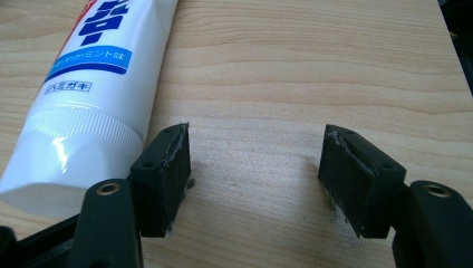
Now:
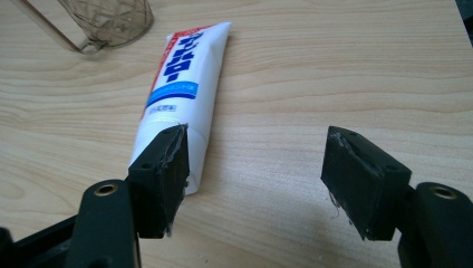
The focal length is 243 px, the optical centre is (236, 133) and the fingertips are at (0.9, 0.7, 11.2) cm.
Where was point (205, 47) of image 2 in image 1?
[147, 1]
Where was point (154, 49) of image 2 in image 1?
[76, 1]
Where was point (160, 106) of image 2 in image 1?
[64, 83]
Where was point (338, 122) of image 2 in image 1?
[316, 117]
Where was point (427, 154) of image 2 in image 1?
[413, 159]
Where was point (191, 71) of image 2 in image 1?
[122, 32]
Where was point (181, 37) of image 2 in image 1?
out of view
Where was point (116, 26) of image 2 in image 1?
out of view
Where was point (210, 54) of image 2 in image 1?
[153, 12]
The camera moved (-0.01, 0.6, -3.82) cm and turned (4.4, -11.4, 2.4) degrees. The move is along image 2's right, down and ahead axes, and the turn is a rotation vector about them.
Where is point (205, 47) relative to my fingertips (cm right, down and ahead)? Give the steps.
In image 1: (147, 1)
Lens distortion: small
With the camera's turn undone = (147, 1) rotated by (-4.4, 11.4, -2.4) degrees = (196, 33)
Parallax in y = 33 - 47 = -14 px
Pixels from centre = 33 - 133 = -100 px
Depth = (focal length * move down - pixels from centre * move ahead) / parallax = (243 * 0.6 - (-100) * (-3.82)) / (-14) = (145.8 - 382) / (-14) = -236.2 / (-14) = 16.9 cm
Right of the camera = (x - centre x) * depth / focal length = (205 - 236) * 16.9 / 243 = -2.2 cm
Down from the camera = (y - centre y) * depth / focal length = (47 - 133) * 16.9 / 243 = -6.0 cm
From the fingertips = (right, down, depth) - fingertips = (-2.2, -6.0, 16.9) - (0.9, 0.7, 11.2) = (-3.1, -6.7, 5.7) cm
Would the fingertips close on that exact spot? no
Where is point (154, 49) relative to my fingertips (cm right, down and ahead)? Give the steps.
In image 1: (76, 1)
Lens distortion: small
With the camera's turn undone = (76, 1) rotated by (-4.4, 11.4, -2.4) degrees = (138, 41)
Parallax in x = 138 - 154 = -16 px
Pixels from centre = 138 - 236 = -98 px
Depth = (focal length * move right - pixels from centre * move ahead) / parallax = (243 * (-0.01) - (-98) * (-3.82)) / (-16) = (-2.43 - 374.36) / (-16) = -376.79 / (-16) = 23.5 cm
Right of the camera = (x - centre x) * depth / focal length = (154 - 236) * 23.5 / 243 = -7.9 cm
Down from the camera = (y - centre y) * depth / focal length = (49 - 133) * 23.5 / 243 = -8.1 cm
From the fingertips = (right, down, depth) - fingertips = (-7.9, -8.1, 23.5) - (0.9, 0.7, 11.2) = (-8.8, -8.8, 12.3) cm
Would the fingertips close on that exact spot? no
